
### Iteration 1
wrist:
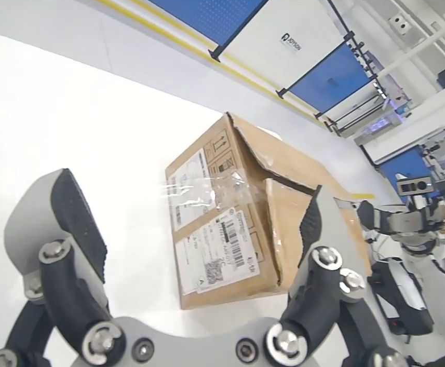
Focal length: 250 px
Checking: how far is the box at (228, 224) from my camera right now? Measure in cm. 30.9
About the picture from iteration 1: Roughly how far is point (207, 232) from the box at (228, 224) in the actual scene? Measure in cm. 3.8

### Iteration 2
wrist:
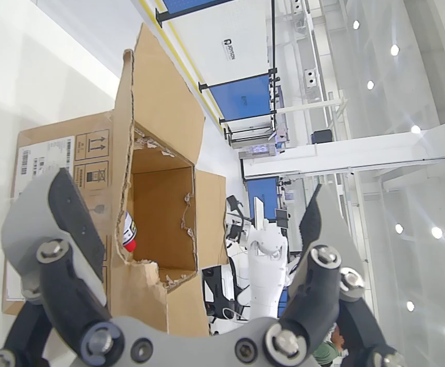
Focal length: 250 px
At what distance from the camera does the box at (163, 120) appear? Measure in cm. 39.4
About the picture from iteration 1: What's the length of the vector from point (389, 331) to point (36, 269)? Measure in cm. 314.6
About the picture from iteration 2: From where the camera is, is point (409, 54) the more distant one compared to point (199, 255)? yes
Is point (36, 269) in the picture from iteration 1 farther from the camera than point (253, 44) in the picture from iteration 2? no
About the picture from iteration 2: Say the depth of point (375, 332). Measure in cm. 7.6
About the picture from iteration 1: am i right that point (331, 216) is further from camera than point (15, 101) no
